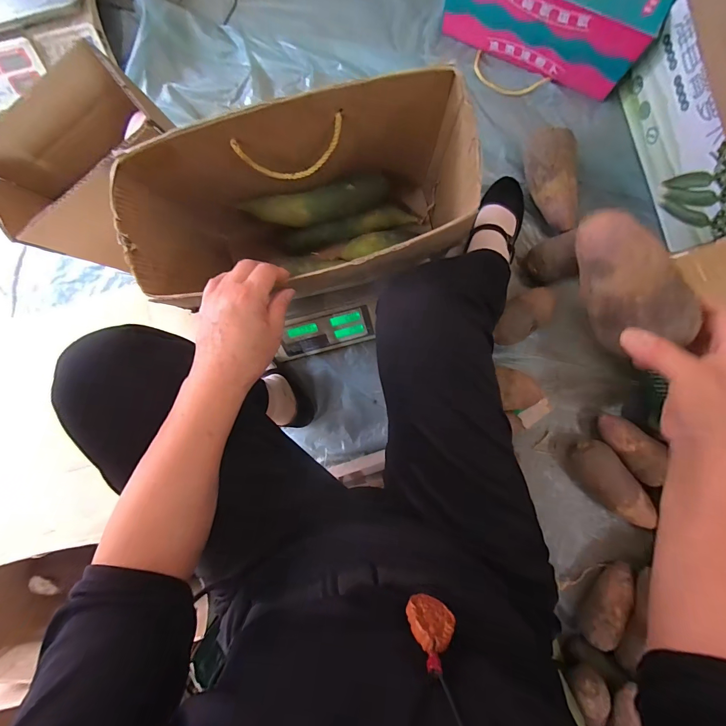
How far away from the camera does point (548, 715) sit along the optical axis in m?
0.204

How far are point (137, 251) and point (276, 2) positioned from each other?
2.327 feet

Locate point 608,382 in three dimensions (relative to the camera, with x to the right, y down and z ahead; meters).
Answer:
(0.481, 0.038, 0.698)

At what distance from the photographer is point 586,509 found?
0.709m

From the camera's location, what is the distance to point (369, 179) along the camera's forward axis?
1.664ft

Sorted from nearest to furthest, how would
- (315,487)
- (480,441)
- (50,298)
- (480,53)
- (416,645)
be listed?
(416,645), (480,441), (315,487), (480,53), (50,298)

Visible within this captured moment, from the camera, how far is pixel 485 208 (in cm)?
63.8

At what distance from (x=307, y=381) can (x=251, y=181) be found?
15.05 inches

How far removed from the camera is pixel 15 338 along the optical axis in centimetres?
80.4

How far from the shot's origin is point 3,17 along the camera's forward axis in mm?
671

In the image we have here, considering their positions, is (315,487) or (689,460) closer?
(689,460)

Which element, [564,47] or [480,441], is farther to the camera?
[564,47]

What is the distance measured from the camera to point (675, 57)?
54.8cm

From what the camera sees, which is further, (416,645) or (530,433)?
(530,433)

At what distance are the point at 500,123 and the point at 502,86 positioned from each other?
6.4cm

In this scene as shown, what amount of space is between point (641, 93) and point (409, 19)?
17.84 inches

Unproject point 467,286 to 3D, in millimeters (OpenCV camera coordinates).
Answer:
(99, -72, 336)

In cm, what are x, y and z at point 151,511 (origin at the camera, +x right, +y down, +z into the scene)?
(-17.1, 12.0, 28.7)

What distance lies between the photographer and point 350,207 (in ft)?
1.759

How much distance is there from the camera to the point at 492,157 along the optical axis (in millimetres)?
682

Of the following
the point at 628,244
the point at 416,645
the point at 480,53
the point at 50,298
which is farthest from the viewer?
the point at 50,298

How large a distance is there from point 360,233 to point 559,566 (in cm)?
75.6

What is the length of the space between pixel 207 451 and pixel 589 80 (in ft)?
2.828
